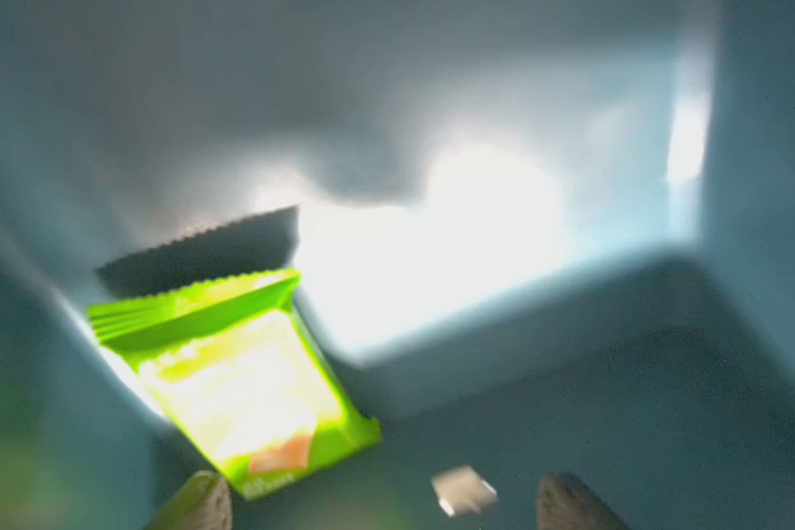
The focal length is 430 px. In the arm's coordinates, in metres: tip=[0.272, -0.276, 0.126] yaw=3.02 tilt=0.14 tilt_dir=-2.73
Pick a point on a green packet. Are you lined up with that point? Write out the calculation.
Green packet: at (214, 341)
Where the gripper would land: (346, 309)
Offset right in the image ≈ -0.044 m
Offset up in the image ≈ 0.002 m
Image right, in the arm's axes = (cos(yaw), sin(yaw)) = (cos(3.02), sin(3.02)) = (-0.993, 0.121)
Image up, in the arm's axes = (-sin(yaw), cos(yaw)) = (-0.121, -0.993)
Move = offset right * image right + offset up * image up = -0.044 * (-0.993, 0.121) + 0.002 * (-0.121, -0.993) = (0.043, -0.007) m
Target = tip + move = (0.272, -0.276) + (0.043, -0.007) = (0.315, -0.283) m
Distance to move = sqrt(0.043^2 + (-0.007)^2) = 0.044 m
Lined up (within 0.02 m)? 0.044 >= 0.02, so no
